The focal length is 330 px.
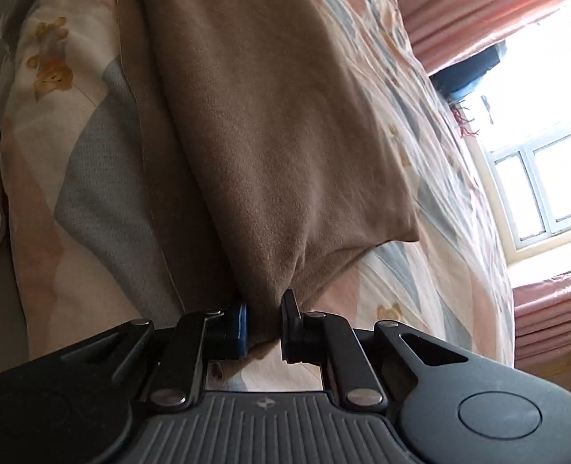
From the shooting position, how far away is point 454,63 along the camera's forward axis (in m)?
1.714

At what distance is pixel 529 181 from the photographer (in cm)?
228.5

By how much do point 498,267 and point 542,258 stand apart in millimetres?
1709

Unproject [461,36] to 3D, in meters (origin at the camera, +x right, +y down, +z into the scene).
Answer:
(1.076, -1.164, 1.527)

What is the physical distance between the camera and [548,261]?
6.459ft

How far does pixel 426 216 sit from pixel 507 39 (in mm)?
2118

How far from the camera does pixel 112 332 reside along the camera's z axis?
3.04 inches

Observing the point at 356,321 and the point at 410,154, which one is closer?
the point at 356,321

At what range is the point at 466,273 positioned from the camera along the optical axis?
1.732ft

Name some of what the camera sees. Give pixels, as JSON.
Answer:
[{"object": "brown garment", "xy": [270, 112]}]

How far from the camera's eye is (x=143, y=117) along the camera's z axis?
0.128m

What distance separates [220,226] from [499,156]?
302.8 centimetres

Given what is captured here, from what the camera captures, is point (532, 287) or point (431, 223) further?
point (532, 287)

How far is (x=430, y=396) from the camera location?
0.055m

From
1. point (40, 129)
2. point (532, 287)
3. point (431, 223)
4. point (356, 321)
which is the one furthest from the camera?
point (532, 287)

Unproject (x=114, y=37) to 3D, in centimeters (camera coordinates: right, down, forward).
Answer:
(-8.3, -9.6, 12.7)

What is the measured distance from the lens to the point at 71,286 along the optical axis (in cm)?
9.8

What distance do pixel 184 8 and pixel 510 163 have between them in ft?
10.006
